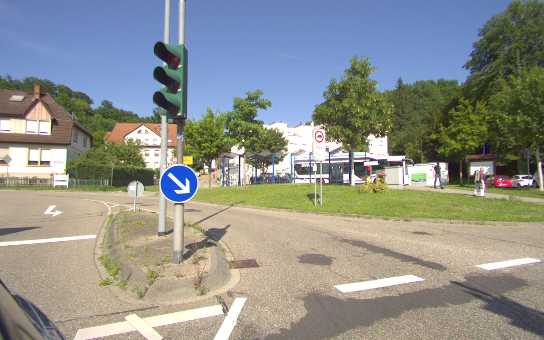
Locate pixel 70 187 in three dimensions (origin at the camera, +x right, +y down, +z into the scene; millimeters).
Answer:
(-21482, 1818, 31175)

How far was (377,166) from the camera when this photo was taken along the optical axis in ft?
53.7

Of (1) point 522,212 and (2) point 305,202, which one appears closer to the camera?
(1) point 522,212

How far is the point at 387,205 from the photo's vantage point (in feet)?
43.5

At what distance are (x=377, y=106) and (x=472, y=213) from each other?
30.4ft

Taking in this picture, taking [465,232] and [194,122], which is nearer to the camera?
[465,232]

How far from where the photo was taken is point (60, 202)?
1790cm

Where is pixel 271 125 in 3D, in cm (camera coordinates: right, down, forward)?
(-7, -833, 5568)

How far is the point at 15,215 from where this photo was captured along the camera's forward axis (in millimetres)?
11972

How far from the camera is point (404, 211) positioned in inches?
472

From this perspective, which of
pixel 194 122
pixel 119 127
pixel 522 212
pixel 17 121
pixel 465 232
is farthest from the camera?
pixel 119 127

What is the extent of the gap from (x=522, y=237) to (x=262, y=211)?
9753 millimetres

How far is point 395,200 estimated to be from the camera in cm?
1407

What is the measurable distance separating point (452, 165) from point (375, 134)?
41.4m

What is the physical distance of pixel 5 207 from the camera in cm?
1468

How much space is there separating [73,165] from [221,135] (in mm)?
18875

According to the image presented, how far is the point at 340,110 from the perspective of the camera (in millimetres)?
17638

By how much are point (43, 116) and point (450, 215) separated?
3921 cm

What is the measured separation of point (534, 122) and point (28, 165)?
1779 inches

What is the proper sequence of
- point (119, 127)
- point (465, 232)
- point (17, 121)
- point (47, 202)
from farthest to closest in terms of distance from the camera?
1. point (119, 127)
2. point (17, 121)
3. point (47, 202)
4. point (465, 232)

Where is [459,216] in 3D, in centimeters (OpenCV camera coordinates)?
(679, 162, 1065)

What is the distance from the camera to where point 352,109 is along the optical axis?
57.9ft

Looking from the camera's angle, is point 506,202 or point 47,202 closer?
point 506,202
